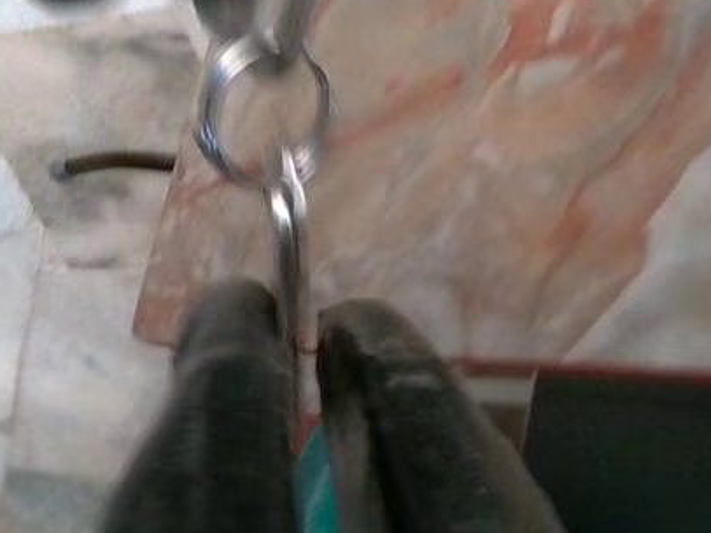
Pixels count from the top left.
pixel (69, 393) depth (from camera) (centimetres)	81.7
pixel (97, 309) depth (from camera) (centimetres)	84.8
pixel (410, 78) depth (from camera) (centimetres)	47.3
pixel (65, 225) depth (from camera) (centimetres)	83.4
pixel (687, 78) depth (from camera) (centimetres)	33.7
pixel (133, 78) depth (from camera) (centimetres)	90.9
